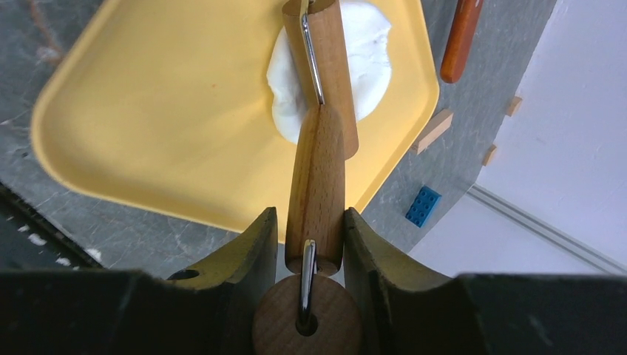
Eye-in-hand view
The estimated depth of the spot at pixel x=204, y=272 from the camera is 0.075 m.
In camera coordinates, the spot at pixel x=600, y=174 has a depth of 0.621 m.
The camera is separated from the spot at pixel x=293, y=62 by 0.182 m.
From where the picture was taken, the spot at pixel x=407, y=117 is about 0.354 m away.
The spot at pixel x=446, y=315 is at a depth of 0.042 m.
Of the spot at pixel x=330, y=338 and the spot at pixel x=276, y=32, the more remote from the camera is the spot at pixel x=276, y=32.
